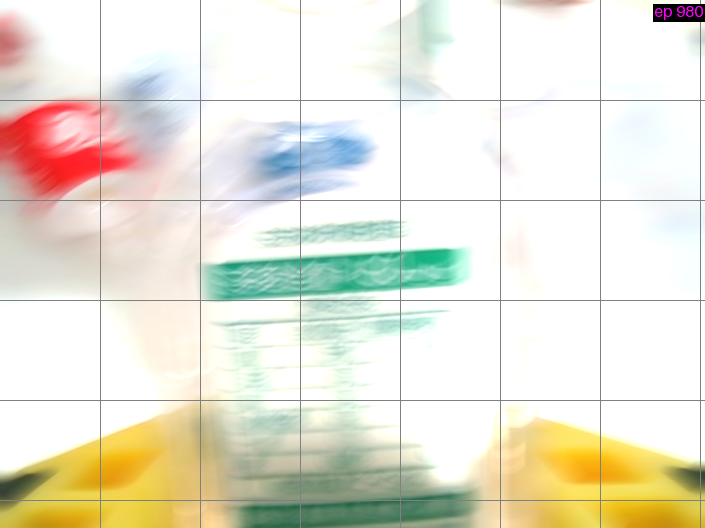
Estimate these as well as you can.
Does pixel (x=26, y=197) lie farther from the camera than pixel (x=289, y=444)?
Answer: Yes
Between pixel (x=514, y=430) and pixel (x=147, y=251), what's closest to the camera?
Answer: pixel (x=514, y=430)
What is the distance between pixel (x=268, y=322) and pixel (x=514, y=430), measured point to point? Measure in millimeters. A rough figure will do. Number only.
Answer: 51
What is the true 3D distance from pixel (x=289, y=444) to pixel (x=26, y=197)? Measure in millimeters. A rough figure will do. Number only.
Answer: 226
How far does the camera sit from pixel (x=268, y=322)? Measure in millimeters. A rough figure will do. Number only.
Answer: 53
